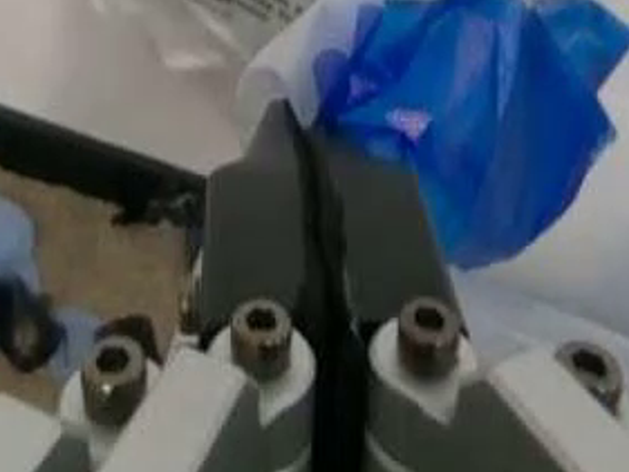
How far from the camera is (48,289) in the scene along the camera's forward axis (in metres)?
0.561

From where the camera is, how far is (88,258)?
595mm

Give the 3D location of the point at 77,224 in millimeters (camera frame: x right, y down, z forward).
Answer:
(-202, -7, 602)

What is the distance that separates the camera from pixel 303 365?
0.090 meters

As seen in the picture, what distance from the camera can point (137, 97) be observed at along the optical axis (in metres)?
0.569

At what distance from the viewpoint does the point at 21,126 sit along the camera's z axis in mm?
563

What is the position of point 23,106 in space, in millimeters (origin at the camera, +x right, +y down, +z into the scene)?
(-232, -77, 554)

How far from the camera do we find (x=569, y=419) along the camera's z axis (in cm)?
7.4

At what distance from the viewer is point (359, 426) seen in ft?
0.319

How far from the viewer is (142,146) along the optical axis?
604 millimetres

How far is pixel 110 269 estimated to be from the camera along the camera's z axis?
0.604 metres
